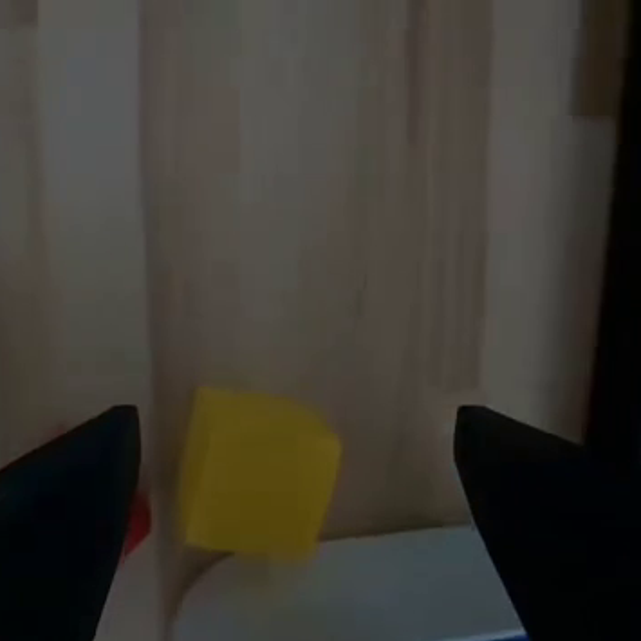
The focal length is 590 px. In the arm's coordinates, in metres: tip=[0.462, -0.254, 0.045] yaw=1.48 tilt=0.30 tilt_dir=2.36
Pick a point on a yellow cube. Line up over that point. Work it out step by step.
Yellow cube: pixel (262, 452)
Spot straight below the gripper: (250, 372)
Offset right in the picture ≈ -0.003 m
Offset up in the picture ≈ -0.012 m
Picture right, in the arm's axes = (cos(yaw), sin(yaw)) = (cos(1.48), sin(1.48)) = (0.091, 0.996)
Picture up, in the arm's axes = (-sin(yaw), cos(yaw)) = (-0.996, 0.091)
Move = offset right × picture right + offset up × picture up = -0.003 × (0.091, 0.996) + (-0.012) × (-0.996, 0.091) = (0.012, -0.004) m
Target = tip + move = (0.462, -0.254) + (0.012, -0.004) = (0.474, -0.258) m
Length of the move = √(0.012² + (-0.004)²) = 0.013 m
Already lined up (within 0.02 m)? 0.013 < 0.02, so yes
